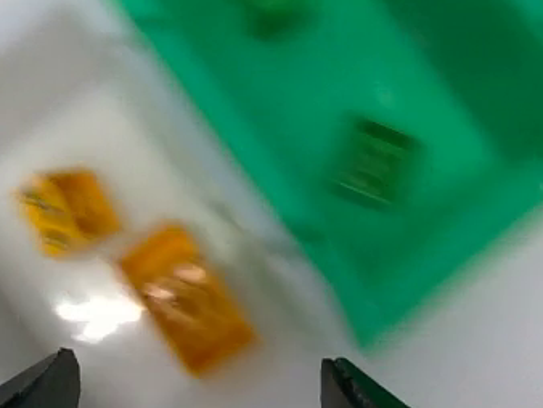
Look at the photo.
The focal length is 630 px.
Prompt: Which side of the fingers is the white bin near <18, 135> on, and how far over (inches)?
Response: 3.5 in to the left or so.

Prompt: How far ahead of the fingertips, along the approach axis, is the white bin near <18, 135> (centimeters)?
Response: Roughly 15.5 cm.

